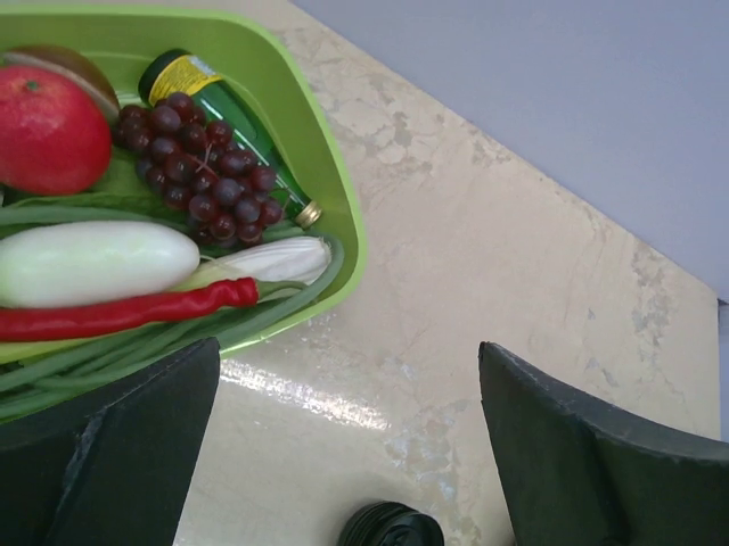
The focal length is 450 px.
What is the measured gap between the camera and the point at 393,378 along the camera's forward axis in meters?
0.471

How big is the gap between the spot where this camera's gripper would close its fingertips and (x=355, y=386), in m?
0.313

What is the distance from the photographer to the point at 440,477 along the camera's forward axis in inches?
18.55

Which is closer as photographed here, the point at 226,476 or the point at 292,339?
the point at 226,476

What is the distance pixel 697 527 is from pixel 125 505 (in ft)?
0.325

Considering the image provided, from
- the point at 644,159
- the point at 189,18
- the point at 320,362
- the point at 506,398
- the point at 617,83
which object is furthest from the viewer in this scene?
the point at 644,159

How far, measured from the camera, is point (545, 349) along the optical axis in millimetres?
584

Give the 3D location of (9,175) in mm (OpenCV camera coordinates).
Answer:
(-229, -64, 277)

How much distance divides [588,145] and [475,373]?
1.149ft

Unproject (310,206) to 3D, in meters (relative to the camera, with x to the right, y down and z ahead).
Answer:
(-0.057, -0.065, 0.412)

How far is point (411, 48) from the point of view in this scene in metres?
0.536

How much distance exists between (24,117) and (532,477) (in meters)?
0.326

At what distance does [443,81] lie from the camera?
22.32 inches

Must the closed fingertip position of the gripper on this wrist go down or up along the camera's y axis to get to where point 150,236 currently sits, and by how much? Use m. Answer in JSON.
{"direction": "up", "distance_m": 0.053}

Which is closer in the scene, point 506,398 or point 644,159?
point 506,398

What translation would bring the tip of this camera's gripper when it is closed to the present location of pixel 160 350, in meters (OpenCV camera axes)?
(-0.150, 0.031, 0.181)

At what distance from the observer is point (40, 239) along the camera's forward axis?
281 millimetres

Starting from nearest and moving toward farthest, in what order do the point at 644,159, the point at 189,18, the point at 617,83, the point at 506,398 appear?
the point at 506,398 < the point at 189,18 < the point at 617,83 < the point at 644,159

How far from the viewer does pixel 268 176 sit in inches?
13.84

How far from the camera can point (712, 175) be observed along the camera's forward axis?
591 millimetres

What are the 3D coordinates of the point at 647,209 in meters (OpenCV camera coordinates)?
(0.428, -0.104, 0.682)

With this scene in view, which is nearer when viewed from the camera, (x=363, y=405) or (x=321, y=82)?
(x=363, y=405)

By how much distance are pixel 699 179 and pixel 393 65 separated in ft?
1.463

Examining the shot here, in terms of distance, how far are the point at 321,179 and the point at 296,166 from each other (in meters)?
0.036

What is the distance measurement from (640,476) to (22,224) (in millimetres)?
356

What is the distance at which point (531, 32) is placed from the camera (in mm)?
480

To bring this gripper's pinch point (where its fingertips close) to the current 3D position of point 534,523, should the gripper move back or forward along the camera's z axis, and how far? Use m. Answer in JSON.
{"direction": "back", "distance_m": 0.049}
